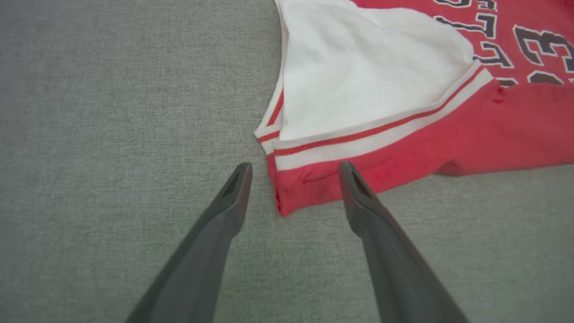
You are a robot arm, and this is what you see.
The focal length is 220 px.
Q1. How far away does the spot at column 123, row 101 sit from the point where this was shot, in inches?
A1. 5.2 in from the camera.

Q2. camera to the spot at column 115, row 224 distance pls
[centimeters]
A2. Around 11.7 cm.

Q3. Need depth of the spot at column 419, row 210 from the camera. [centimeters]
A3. Its depth is about 13.7 cm.

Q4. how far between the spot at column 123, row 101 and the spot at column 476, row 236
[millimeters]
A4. They're about 241 mm apart.

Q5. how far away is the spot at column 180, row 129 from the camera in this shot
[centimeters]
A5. 13.1 cm, roughly.

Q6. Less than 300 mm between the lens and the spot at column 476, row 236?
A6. Yes.

